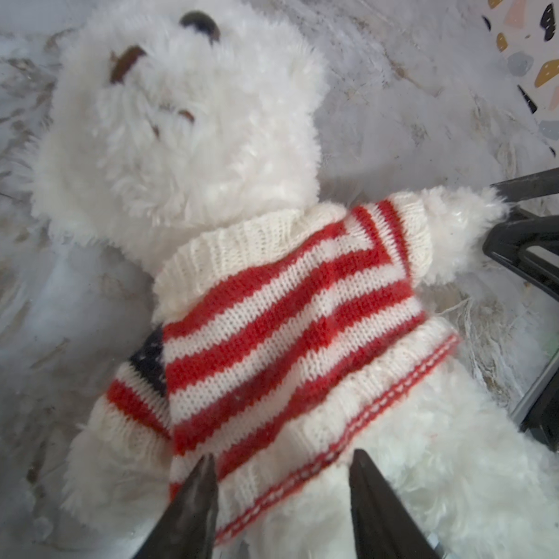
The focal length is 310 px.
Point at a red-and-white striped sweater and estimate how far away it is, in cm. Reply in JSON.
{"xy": [300, 334], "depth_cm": 10.5}
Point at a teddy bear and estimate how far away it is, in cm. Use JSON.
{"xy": [296, 364], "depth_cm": 10.1}
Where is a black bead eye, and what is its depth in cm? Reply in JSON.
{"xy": [197, 20], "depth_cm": 11.1}
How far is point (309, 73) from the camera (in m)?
0.140
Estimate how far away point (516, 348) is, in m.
0.309
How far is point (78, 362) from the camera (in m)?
0.150
